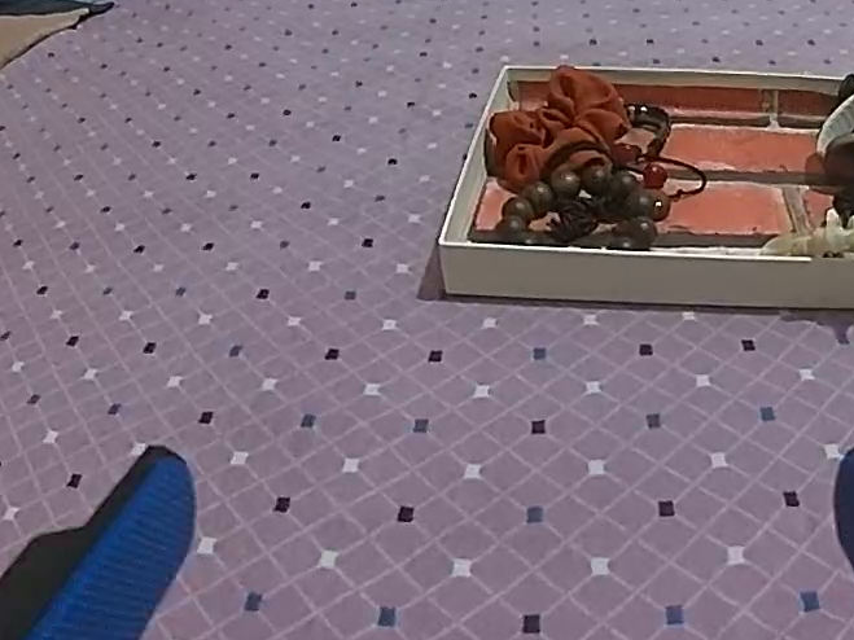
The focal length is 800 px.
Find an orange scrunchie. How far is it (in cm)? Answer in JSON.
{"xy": [583, 117], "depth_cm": 53.3}
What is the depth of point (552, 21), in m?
0.805
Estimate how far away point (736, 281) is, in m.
0.405
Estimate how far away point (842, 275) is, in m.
0.392
